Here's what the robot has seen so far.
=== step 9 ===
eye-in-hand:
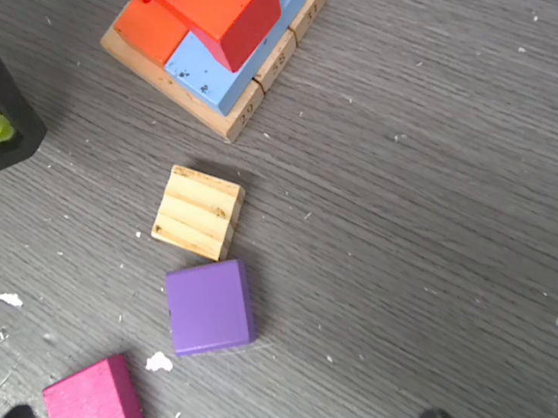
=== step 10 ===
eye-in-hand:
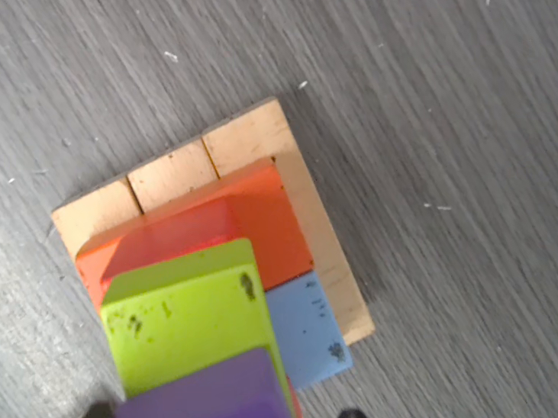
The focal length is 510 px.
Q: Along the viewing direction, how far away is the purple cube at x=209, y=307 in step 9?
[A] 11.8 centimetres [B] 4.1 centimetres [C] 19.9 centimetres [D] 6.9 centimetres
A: C
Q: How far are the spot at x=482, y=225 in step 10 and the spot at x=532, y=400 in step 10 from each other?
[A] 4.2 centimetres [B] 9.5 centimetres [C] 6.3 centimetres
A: C
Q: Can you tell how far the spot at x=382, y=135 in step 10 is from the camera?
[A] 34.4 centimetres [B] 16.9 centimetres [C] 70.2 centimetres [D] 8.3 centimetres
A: B
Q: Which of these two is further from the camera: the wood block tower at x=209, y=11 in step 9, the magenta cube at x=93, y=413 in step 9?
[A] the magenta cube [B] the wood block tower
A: A
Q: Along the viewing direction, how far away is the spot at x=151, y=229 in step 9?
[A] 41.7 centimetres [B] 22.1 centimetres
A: B
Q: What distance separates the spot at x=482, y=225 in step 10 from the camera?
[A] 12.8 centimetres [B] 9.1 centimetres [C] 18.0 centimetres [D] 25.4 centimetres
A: C
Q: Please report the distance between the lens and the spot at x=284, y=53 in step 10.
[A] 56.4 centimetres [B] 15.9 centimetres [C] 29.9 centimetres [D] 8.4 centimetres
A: B
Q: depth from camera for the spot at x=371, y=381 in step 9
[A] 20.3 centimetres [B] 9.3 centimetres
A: A
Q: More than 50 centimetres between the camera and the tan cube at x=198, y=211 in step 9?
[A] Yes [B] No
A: B
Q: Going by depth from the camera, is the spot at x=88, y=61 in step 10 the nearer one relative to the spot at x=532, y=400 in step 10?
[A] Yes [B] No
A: A
